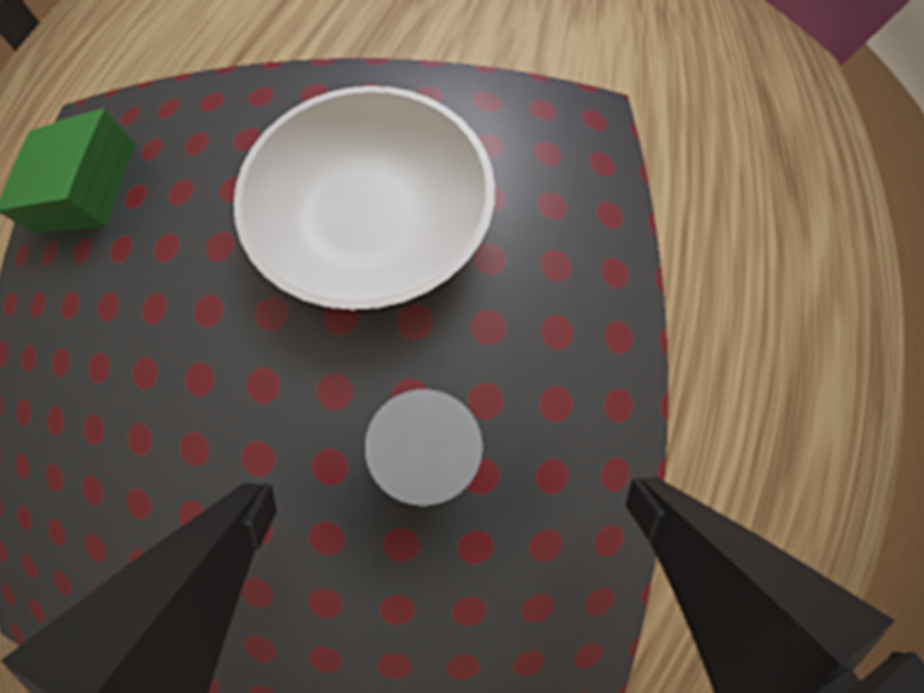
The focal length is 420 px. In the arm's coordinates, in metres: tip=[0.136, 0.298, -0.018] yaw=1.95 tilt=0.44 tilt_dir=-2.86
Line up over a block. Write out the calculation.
Block: pixel (68, 174)
Going straight down, the gripper lands at: (443, 480)
Error right in the picture ~ -0.174 m
Error up in the picture ~ 0.128 m
Picture right, in the arm's axes = (cos(yaw), sin(yaw)) = (cos(1.95), sin(1.95)) = (-0.370, 0.929)
Picture up, in the arm's axes = (-sin(yaw), cos(yaw)) = (-0.929, -0.370)
Move = error right * picture right + error up * picture up = -0.174 * (-0.370, 0.929) + 0.128 * (-0.929, -0.370) = (-0.055, -0.209) m
Goal = tip + move = (0.136, 0.298) + (-0.055, -0.209) = (0.081, 0.089) m
Distance to move = sqrt((-0.055)**2 + (-0.209)**2) = 0.216 m
Lined up to begin with (within 0.02 m)? 0.216 >= 0.02, so no
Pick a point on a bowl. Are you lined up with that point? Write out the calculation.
Bowl: pixel (364, 197)
Going straight down, the gripper lands at: (443, 480)
Error right in the picture ~ -0.032 m
Error up in the picture ~ 0.115 m
Picture right, in the arm's axes = (cos(yaw), sin(yaw)) = (cos(1.95), sin(1.95)) = (-0.370, 0.929)
Picture up, in the arm's axes = (-sin(yaw), cos(yaw)) = (-0.929, -0.370)
Move = error right * picture right + error up * picture up = -0.032 * (-0.370, 0.929) + 0.115 * (-0.929, -0.370) = (-0.095, -0.072) m
Goal = tip + move = (0.136, 0.298) + (-0.095, -0.072) = (0.041, 0.226) m
Distance to move = sqrt((-0.095)**2 + (-0.072)**2) = 0.119 m
Lined up (within 0.02 m)? 0.119 >= 0.02, so no
